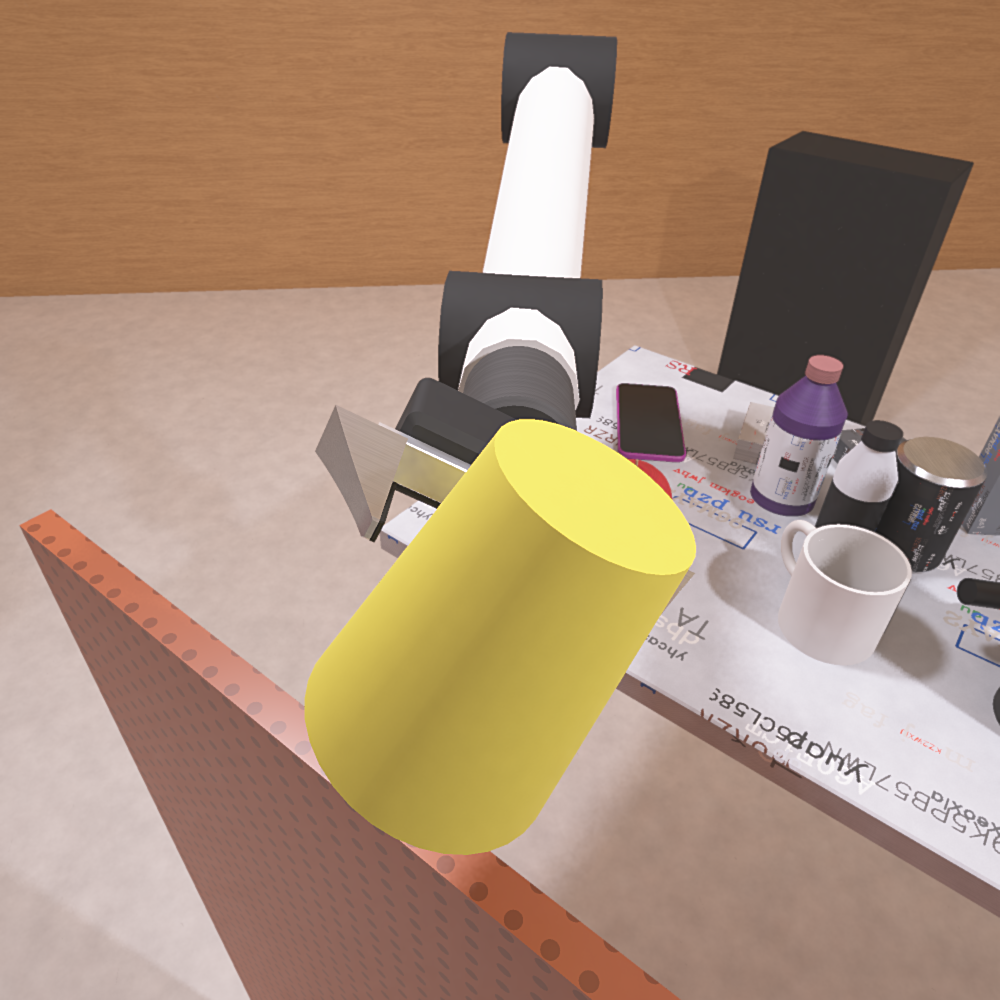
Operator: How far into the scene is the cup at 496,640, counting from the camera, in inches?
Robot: 7.8
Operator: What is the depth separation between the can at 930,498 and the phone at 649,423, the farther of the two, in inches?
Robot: 9.0
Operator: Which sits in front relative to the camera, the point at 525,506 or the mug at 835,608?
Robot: point at 525,506
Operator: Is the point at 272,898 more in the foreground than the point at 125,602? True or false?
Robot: false
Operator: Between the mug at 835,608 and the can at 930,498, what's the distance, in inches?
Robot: 6.1
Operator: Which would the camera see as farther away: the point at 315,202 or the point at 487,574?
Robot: point at 315,202
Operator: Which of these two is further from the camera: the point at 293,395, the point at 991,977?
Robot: point at 293,395
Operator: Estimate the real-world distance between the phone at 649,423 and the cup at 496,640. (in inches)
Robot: 28.9
